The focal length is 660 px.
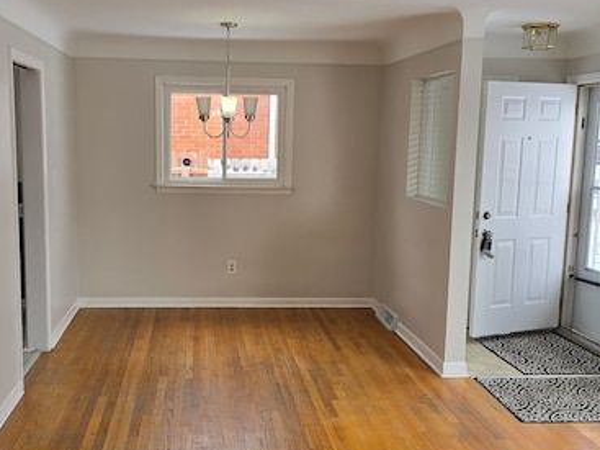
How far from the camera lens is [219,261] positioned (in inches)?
240

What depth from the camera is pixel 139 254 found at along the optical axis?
5.97 meters

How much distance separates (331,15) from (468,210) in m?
1.58

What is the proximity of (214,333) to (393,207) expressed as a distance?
6.10 ft

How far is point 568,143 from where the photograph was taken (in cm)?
532

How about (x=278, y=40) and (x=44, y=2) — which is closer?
(x=44, y=2)

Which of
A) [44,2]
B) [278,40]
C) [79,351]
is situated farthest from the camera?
[278,40]

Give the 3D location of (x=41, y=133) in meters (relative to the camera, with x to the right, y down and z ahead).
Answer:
(-1.81, -0.64, 4.53)

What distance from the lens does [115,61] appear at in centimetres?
573

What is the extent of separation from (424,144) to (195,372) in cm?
249

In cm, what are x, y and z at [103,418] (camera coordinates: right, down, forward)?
(-112, 110, 367)

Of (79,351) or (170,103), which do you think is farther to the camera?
(170,103)

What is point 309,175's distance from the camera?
6.09 meters

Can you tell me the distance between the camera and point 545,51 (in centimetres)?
536

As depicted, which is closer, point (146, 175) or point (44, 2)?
point (44, 2)

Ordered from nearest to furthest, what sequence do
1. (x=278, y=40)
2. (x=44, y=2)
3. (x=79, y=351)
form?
(x=44, y=2) → (x=79, y=351) → (x=278, y=40)

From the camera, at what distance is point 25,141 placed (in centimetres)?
450

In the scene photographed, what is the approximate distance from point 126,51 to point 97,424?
340cm

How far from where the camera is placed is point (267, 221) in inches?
240

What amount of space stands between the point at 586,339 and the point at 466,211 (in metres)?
1.78

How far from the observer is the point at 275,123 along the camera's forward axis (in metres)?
6.06

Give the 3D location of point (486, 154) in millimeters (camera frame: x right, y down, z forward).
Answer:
(1407, -532, 5109)

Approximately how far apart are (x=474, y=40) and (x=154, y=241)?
3.26 metres
